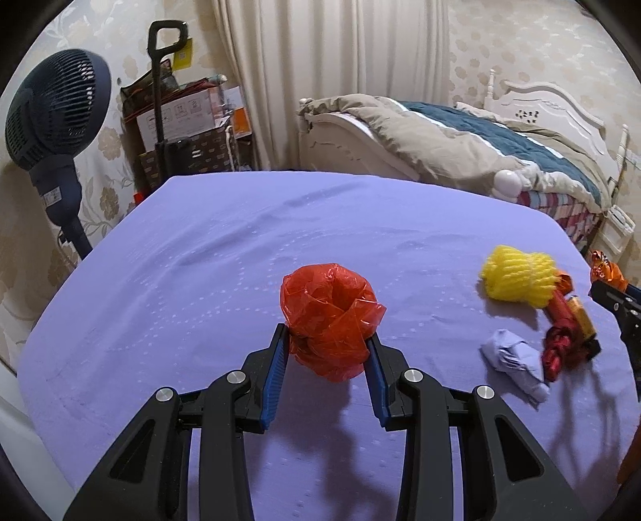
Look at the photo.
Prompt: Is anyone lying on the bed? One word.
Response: No

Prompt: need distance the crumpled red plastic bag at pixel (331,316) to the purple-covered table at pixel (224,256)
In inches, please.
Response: I get 7.1 in.

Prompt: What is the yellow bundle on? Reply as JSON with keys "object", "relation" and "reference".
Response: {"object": "yellow bundle", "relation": "on", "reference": "table"}

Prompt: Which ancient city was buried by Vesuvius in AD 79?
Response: Pompeii

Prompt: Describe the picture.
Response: A black gripper holds a crumpled red plastic bag over a table with a light purple cover, with other small bundles to the right and a bed, a curtain and a fan in the background.

